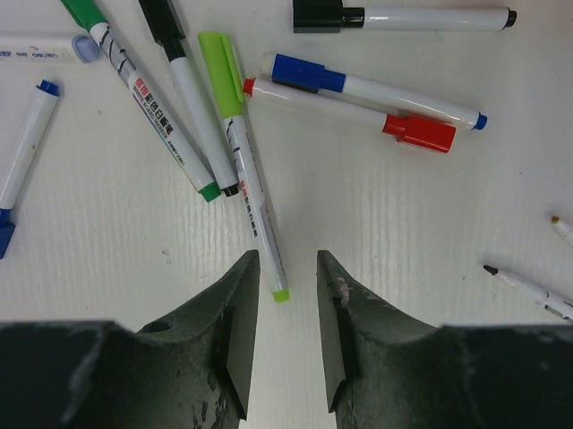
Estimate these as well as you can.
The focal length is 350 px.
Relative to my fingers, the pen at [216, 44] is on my left.
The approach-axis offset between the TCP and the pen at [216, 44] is three inches.
